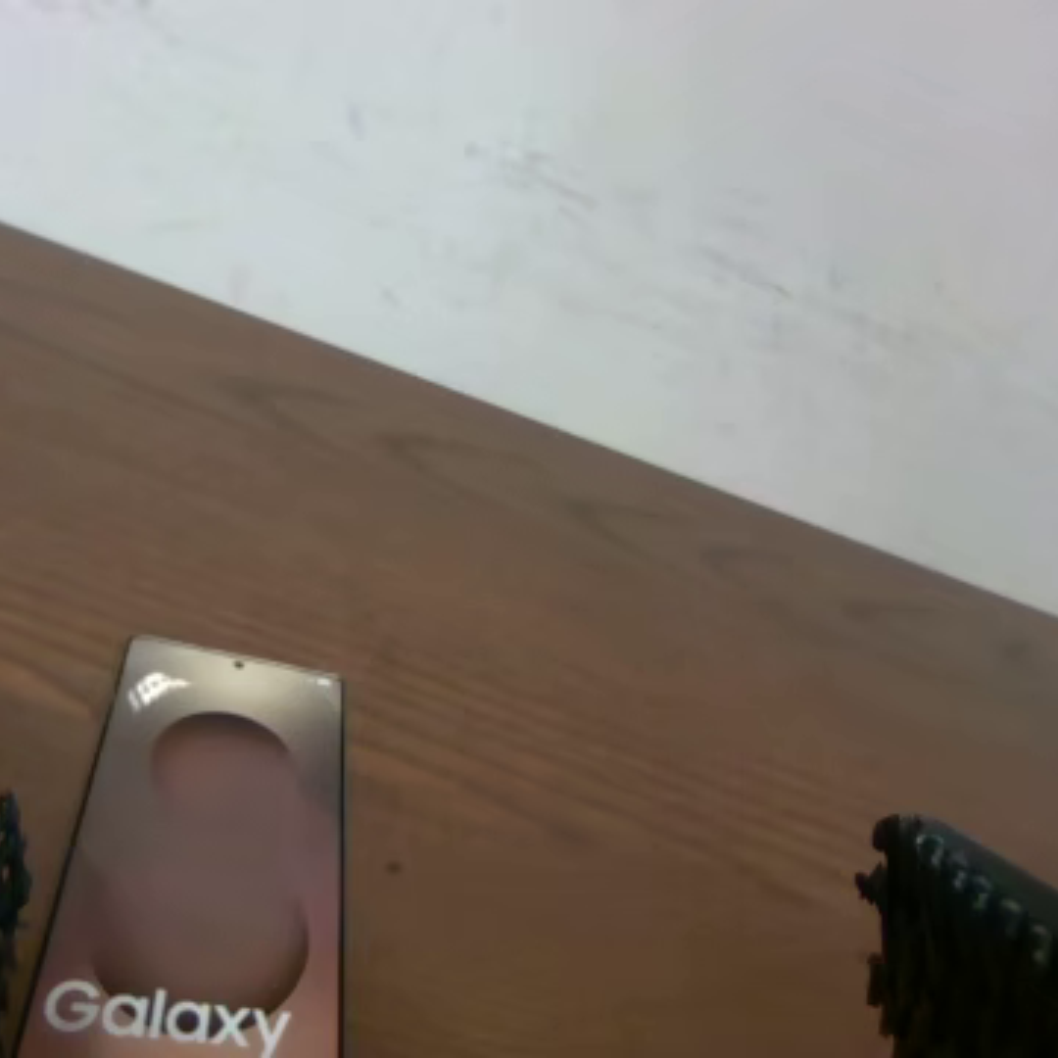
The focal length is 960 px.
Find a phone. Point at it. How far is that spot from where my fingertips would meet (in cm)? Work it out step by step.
Where the fingertips would meet: pixel (462, 868), depth ≈ 9.5 cm
Phone: pixel (192, 936), depth ≈ 25.4 cm
Ahead = object depth - fingertip depth = 25.4 - 9.5 = 15.9 cm
Right of the fingertips ≈ -7.4 cm
Down from the fingertips ≈ 7.5 cm
Straight-line distance = √(ahead² + right² + down²) = √(15.9² + (-7.4)² + 7.5²) = 19.1 cm
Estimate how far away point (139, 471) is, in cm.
41.1
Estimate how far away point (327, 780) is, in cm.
31.5
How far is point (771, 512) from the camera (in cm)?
68.1
